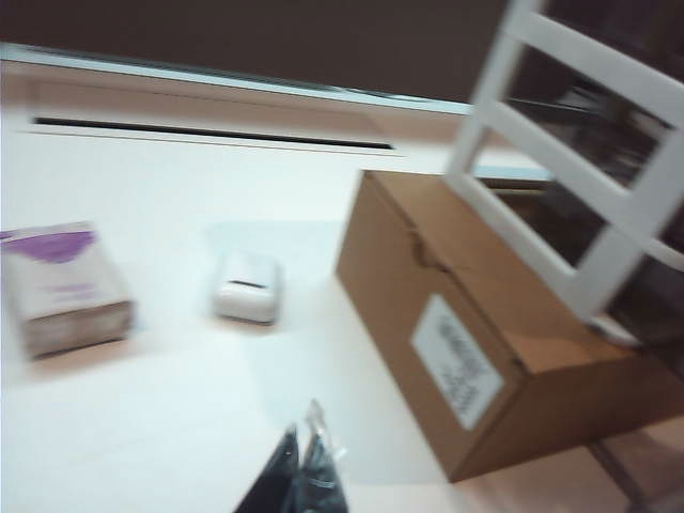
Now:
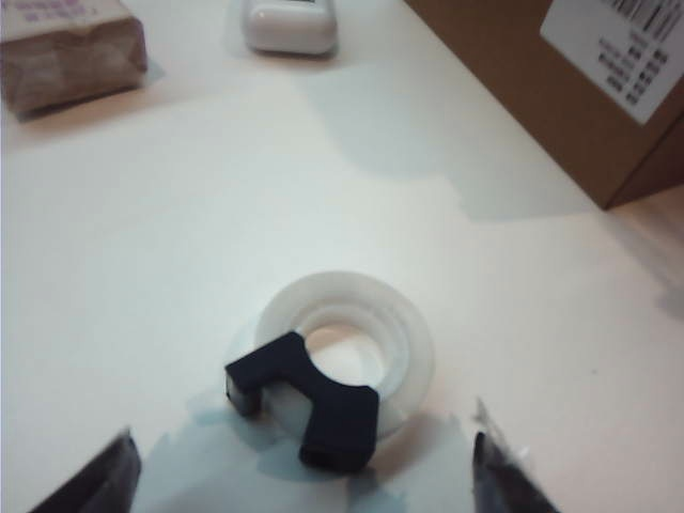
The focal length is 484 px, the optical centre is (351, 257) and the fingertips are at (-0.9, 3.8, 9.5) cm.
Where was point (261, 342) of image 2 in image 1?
out of view
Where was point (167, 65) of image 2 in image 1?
[149, 320]
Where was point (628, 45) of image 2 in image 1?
[460, 375]
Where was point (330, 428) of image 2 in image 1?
out of view
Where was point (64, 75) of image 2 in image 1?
[72, 335]
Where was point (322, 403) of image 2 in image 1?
out of view
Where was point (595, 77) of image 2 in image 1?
[442, 386]
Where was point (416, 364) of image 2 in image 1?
out of view
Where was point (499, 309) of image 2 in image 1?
out of view
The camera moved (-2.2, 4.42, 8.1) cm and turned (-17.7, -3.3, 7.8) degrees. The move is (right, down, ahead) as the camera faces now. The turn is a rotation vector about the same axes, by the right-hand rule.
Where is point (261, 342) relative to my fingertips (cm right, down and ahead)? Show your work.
Same point in image 1: out of view, so can't triangulate
Depth ≈ 13.0 cm
Right of the camera = (x − centre x) × depth / focal length = (261 − 351) × 13.0 / 484 = -2.4 cm
Down from the camera = (y − centre y) × depth / focal length = (342 − 257) × 13.0 / 484 = 2.3 cm
Offset = (right, down, depth) − fingertips = (-2.4, 2.3, 13.0) − (-0.9, 3.8, 9.5) = (-1.5, -1.5, 3.5) cm
If I closed now, would that point be between the fingertips? no
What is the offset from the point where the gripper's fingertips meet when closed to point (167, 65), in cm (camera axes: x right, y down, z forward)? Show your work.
Same point in image 1: (149, 320)
Lens distortion: small
With the camera's turn undone = (149, 320) rotated by (17.7, 3.3, -7.8) degrees = (181, 195)
Shift in y = 195 − 65 = 130 px
Pixels from centre = 195 − 257 = -62 px
Depth = (focal length × move down − pixels from centre × move ahead) / shift = (484 × 4.42 − (-62) × 8.1) / 130 = (2139.28 − (-502.2)) / 130 = 2641.48 / 130 = 20.3 cm
Right of the camera = (x − centre x) × depth / focal length = (167 − 351) × 20.3 / 484 = -7.7 cm
Down from the camera = (y − centre y) × depth / focal length = (65 − 257) × 20.3 / 484 = -8.1 cm
Offset = (right, down, depth) − fingertips = (-7.7, -8.1, 20.3) − (-0.9, 3.8, 9.5) = (-6.8, -11.9, 10.8) cm
If I closed now, would that point be between the fingertips? no
